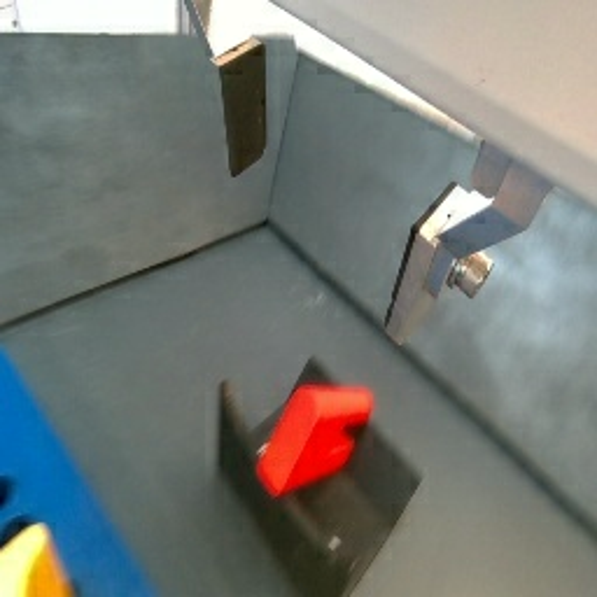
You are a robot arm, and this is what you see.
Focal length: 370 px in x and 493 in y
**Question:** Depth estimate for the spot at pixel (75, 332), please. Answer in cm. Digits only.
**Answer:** 35.7

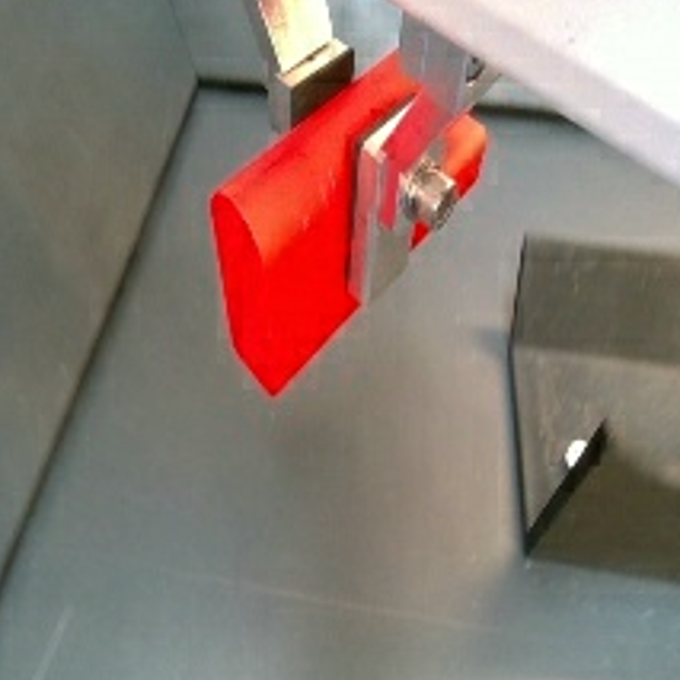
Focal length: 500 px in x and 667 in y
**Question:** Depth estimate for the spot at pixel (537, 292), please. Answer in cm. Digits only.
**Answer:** 24.4

